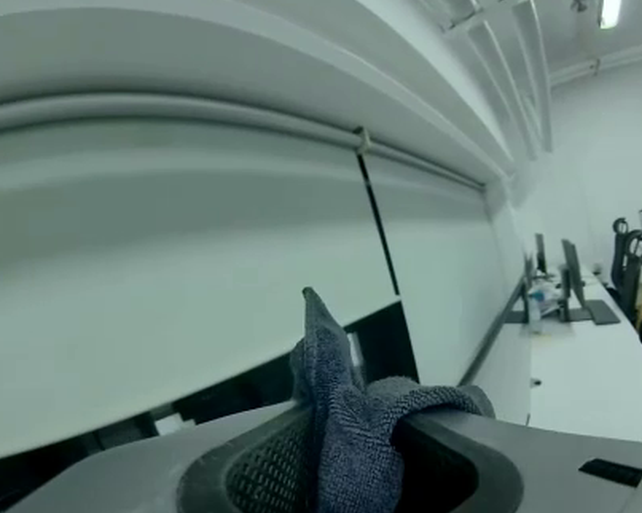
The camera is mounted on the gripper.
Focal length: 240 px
### What is the distance between the camera and the dark blue-grey cloth seen at (x=349, y=458)? Use a full sentence.
The z-distance from the camera to the dark blue-grey cloth seen at (x=349, y=458) is 6.7cm.

### Distance of point (x=521, y=328) from camera < 45cm?
No

### Quick one: depth of point (x=344, y=190)? Use a full sentence.
In camera coordinates, point (x=344, y=190) has a depth of 77.2cm.

